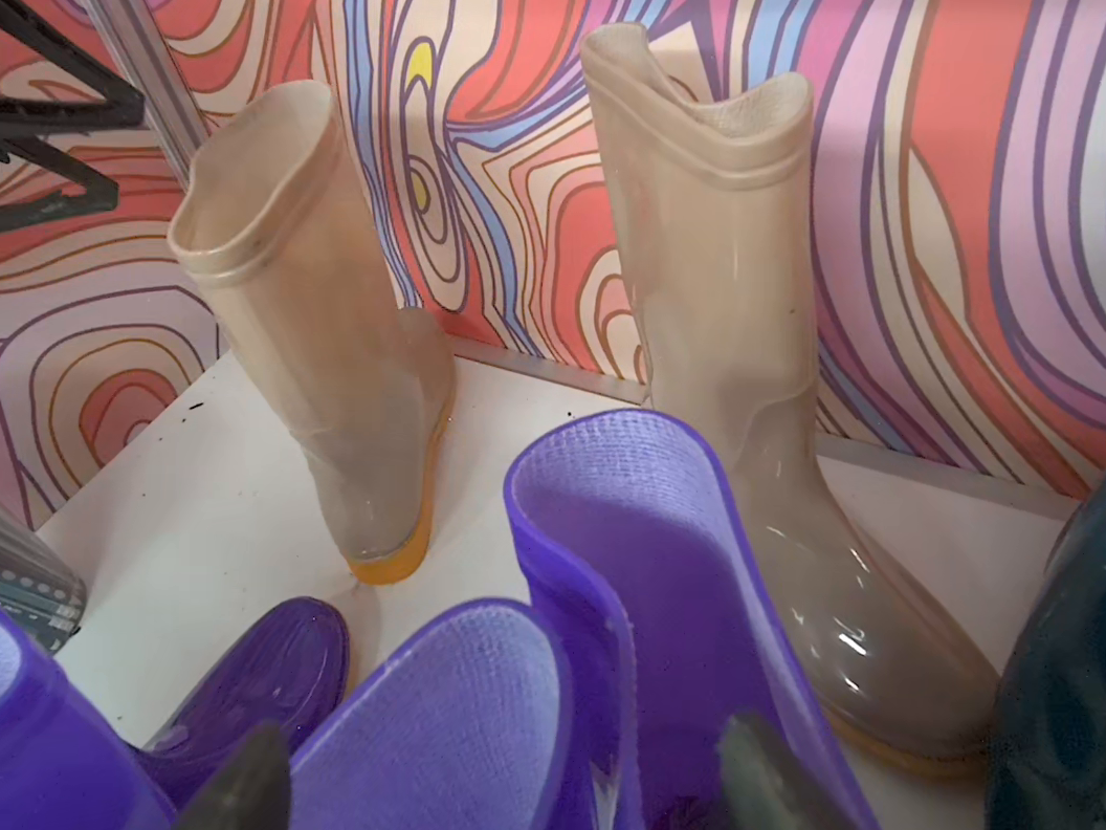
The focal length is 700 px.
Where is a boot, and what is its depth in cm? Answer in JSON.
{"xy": [705, 166], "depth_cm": 25.5}
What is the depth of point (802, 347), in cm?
30.3
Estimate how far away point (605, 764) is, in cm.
12.4
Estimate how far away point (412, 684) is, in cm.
13.5
